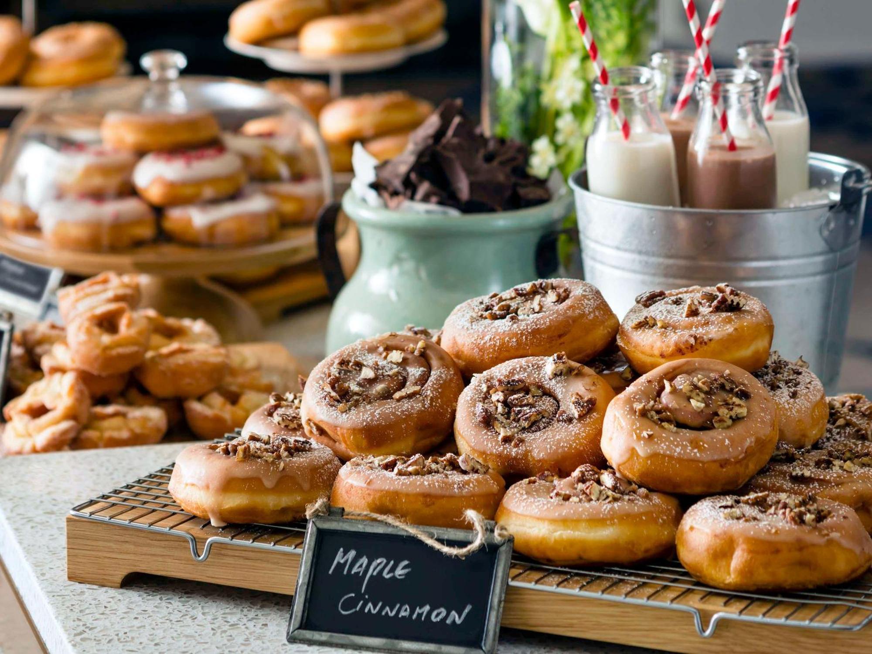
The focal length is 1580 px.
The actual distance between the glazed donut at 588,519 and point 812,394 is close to six inches.
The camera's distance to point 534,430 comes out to thirty-two inches.
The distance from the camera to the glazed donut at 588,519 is thirty inches.
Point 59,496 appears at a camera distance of thirty-eight inches.
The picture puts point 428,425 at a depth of thirty-three inches.
